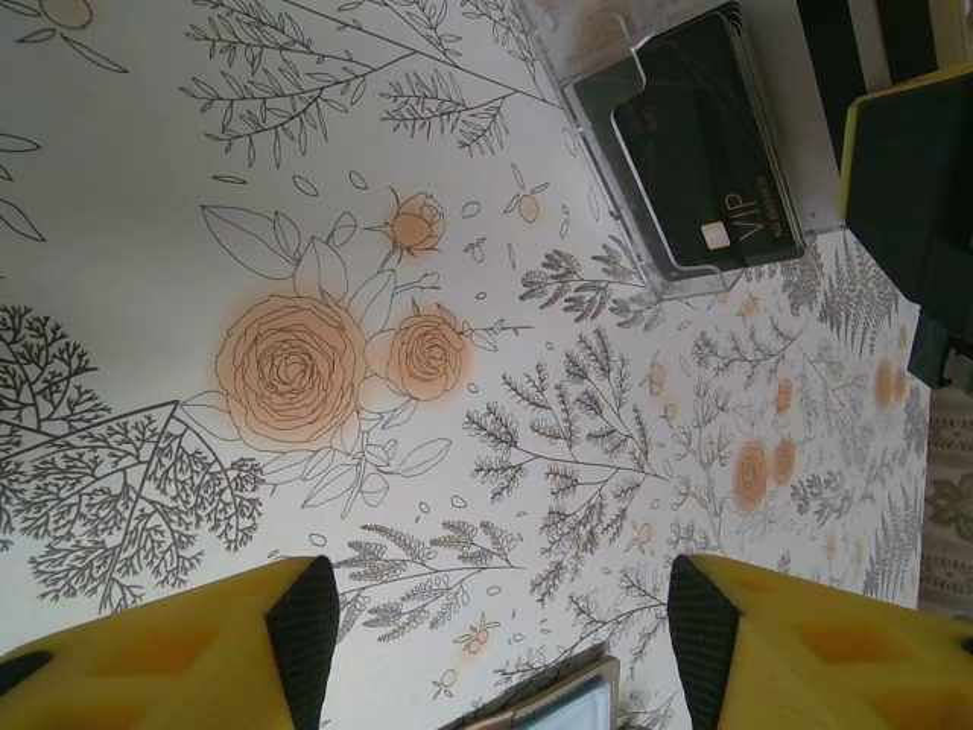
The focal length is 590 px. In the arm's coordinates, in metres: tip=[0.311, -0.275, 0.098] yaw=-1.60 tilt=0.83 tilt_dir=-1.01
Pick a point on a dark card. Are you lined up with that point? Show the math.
Dark card: pixel (707, 168)
Spot straight below the gripper: (291, 493)
Gap right in the image ≈ 0.122 m
Gap up in the image ≈ 0.096 m
Image right, in the arm's axes = (cos(yaw), sin(yaw)) = (cos(-1.60), sin(-1.60)) = (-0.029, -1.000)
Image up, in the arm's axes = (-sin(yaw), cos(yaw)) = (1.000, -0.029)
Move = gap right × image right + gap up × image up = 0.122 × (-0.029, -1.000) + 0.096 × (1.000, -0.029) = (0.092, -0.125) m
New position = tip + move = (0.311, -0.275) + (0.092, -0.125) = (0.403, -0.400) m
Length of the move = √(0.092² + (-0.125)²) = 0.155 m
Lined up (within 0.02 m)? 0.155 ≥ 0.02, so no
